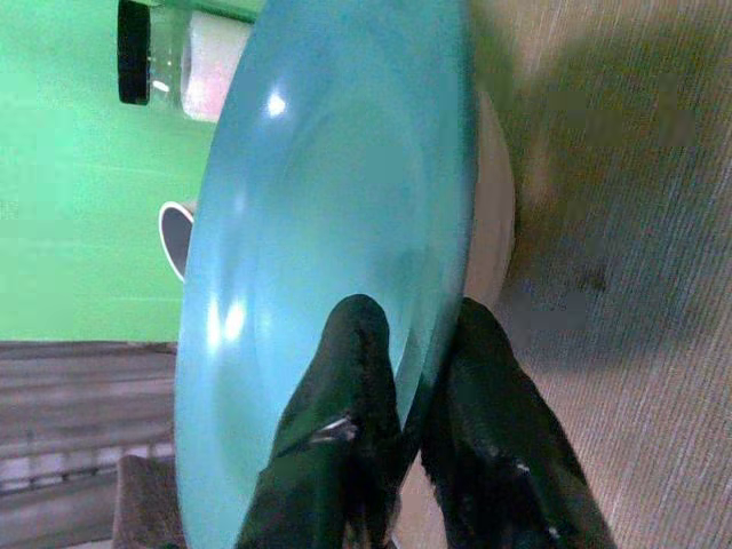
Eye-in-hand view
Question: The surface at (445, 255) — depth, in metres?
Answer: About 0.070 m from the camera.

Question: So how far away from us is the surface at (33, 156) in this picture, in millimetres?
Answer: It's 523 mm away.

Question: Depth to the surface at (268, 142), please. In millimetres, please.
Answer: Approximately 217 mm.

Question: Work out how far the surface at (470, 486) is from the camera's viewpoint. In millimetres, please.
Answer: The depth is 63 mm.

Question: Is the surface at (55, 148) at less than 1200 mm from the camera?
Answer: Yes

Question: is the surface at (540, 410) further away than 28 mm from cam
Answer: Yes

